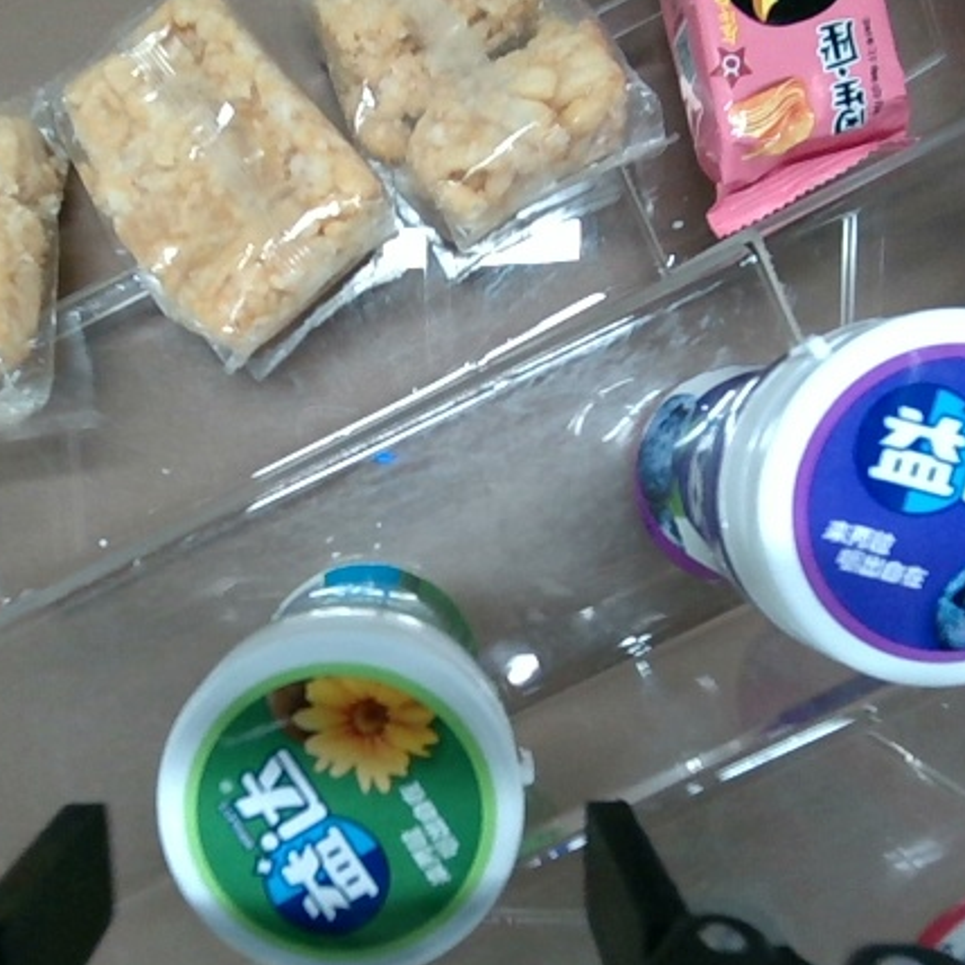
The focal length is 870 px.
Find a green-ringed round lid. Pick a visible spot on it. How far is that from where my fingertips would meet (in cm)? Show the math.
Where the fingertips would meet: pixel (354, 816), depth ≈ 15.5 cm
Green-ringed round lid: pixel (346, 792), depth ≈ 12.5 cm
Forward = object depth - fingertip depth = 12.5 - 15.5 = -3.0 cm
Right of the fingertips ≈ 0.1 cm
Down from the fingertips ≈ -1.4 cm
Straight-line distance = √(forward² + right² + down²) = √((-3.0)² + 0.1² + (-1.4)²) = 3.3 cm
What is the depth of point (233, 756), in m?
0.125
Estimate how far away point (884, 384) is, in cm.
12.0
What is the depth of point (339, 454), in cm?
28.8
